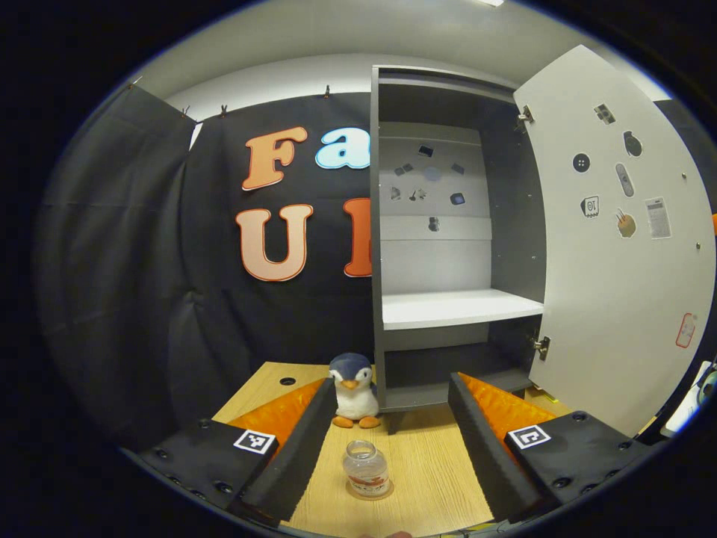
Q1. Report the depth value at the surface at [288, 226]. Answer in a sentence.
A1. The photo places the surface at [288, 226] at a depth of 0.786 m.

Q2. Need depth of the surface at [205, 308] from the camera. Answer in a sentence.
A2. The surface at [205, 308] has a depth from the camera of 0.821 m.

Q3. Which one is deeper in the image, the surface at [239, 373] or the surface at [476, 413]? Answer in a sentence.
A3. From the camera's viewpoint, the farther of the surface at [476, 413] and the surface at [239, 373] is the surface at [239, 373].

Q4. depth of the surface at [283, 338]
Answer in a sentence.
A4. In camera coordinates, the surface at [283, 338] has a depth of 0.835 m.

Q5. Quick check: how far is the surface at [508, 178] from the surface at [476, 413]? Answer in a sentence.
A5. A string stretched from the surface at [508, 178] to the surface at [476, 413] would measure 0.566 m.

